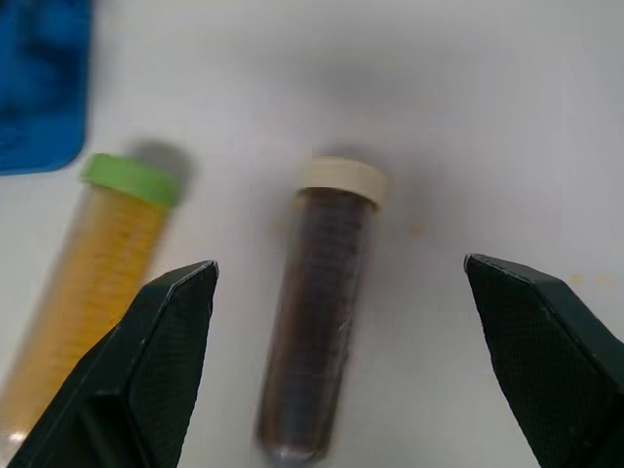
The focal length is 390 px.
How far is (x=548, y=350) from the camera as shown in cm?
6.8

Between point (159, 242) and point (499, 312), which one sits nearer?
point (499, 312)

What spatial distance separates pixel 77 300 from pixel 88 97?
0.317ft

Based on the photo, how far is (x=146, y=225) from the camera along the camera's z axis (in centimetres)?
15.3

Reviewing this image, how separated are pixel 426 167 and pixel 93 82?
6.23 inches

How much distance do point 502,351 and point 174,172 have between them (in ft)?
0.465

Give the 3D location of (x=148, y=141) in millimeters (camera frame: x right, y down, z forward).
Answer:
(-72, -40, 172)

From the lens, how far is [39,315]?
0.156m

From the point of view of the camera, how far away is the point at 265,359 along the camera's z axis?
14.8 centimetres

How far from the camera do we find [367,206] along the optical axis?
14.8cm

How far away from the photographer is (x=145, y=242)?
15.4 cm

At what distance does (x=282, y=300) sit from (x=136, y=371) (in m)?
0.097

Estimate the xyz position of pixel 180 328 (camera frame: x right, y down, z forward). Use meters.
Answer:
(-0.025, 0.019, 0.074)

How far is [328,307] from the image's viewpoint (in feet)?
0.452

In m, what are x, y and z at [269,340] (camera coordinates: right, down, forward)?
(-0.016, 0.042, 0.150)

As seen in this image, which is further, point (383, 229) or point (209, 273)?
point (383, 229)

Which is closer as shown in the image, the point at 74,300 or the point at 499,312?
the point at 499,312

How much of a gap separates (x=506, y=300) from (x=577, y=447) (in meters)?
0.028

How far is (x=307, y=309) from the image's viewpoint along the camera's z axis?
0.138 m

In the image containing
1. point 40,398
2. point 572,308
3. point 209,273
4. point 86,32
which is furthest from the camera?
point 86,32

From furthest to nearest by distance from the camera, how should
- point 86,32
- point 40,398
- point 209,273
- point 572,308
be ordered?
1. point 86,32
2. point 40,398
3. point 209,273
4. point 572,308

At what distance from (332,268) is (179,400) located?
0.078m

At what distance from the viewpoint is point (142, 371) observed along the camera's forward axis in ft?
0.197
